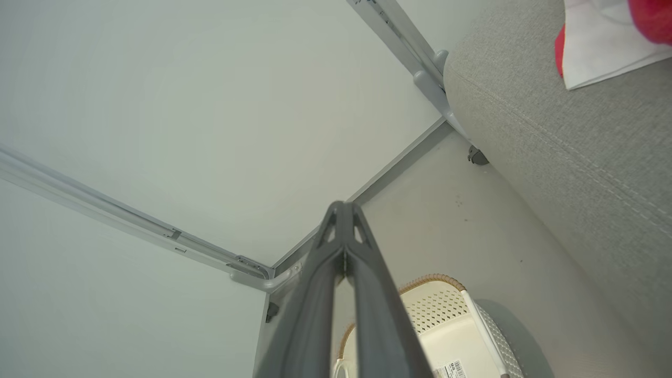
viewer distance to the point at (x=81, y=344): 59 cm
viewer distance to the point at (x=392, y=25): 64 cm
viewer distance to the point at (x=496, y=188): 60 cm
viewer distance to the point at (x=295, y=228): 102 cm
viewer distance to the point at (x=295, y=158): 83 cm
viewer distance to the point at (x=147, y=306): 73 cm
